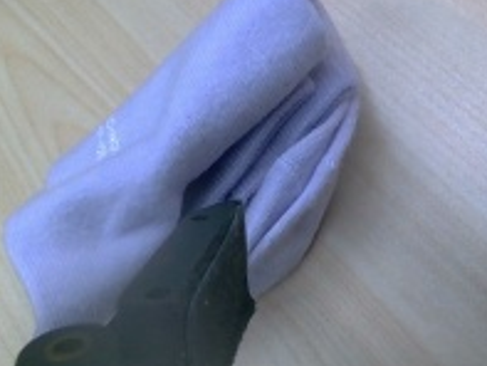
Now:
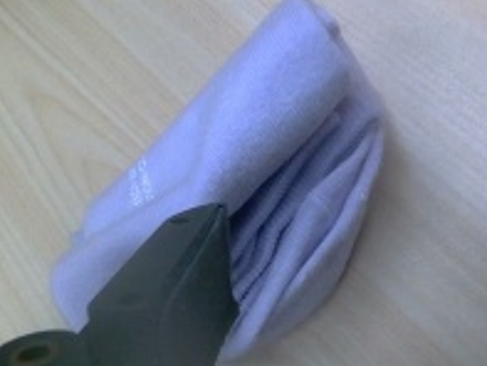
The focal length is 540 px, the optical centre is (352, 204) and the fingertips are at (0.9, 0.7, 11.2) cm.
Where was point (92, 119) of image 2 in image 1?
[66, 80]
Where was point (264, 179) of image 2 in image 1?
[232, 141]
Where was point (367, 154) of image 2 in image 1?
[340, 123]
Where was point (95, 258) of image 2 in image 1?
[51, 210]
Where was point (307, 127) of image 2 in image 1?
[279, 89]
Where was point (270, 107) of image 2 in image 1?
[242, 64]
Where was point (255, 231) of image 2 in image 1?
[222, 196]
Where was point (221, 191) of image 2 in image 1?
[185, 147]
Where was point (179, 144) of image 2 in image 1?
[148, 101]
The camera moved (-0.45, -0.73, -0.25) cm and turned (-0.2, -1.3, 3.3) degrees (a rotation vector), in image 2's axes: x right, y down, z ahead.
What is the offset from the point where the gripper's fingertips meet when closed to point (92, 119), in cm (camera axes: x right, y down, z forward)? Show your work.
In image 1: (66, 80)
Lens distortion: small
Corrected for the turn = (66, 80) rotated by (0.2, 1.3, -3.3) degrees = (75, 96)
Disparity in y = 96 − 119 = -23 px
Pixels from centre = 96 − 204 = -108 px
Depth = (focal length × move down − pixels from centre × move ahead) ÷ disparity = (540 × (-0.73) − (-108) × (-0.25)) ÷ (-23) = (-394.2 − 27) ÷ (-23) = -421.2 ÷ (-23) = 18.3 cm
Right of the camera = (x − centre x) × depth ÷ focal length = (92 − 352) × 18.3 ÷ 540 = -8.8 cm
Down from the camera = (y − centre y) × depth ÷ focal length = (119 − 204) × 18.3 ÷ 540 = -2.9 cm
Offset = (right, down, depth) − fingertips = (-8.8, -2.9, 18.3) − (0.9, 0.7, 11.2) = (-9.7, -3.6, 7.1) cm
Is that point where the fingertips would close? no
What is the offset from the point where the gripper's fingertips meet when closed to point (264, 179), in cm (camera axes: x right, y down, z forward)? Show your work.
In image 1: (232, 141)
Lens distortion: small
Corrected for the turn = (232, 141) rotated by (0.2, 1.3, -3.3) degrees = (241, 146)
Disparity in y = 146 − 179 = -33 px
Pixels from centre = 146 − 204 = -58 px
Depth = (focal length × move down − pixels from centre × move ahead) ÷ disparity = (540 × (-0.73) − (-58) × (-0.25)) ÷ (-33) = (-394.2 − 14.5) ÷ (-33) = -408.7 ÷ (-33) = 12.4 cm
Right of the camera = (x − centre x) × depth ÷ focal length = (264 − 352) × 12.4 ÷ 540 = -2.0 cm
Down from the camera = (y − centre y) × depth ÷ focal length = (179 − 204) × 12.4 ÷ 540 = -0.6 cm
Offset = (right, down, depth) − fingertips = (-2.0, -0.6, 12.4) − (0.9, 0.7, 11.2) = (-2.9, -1.3, 1.2) cm
Is that point where the fingertips would close? maybe
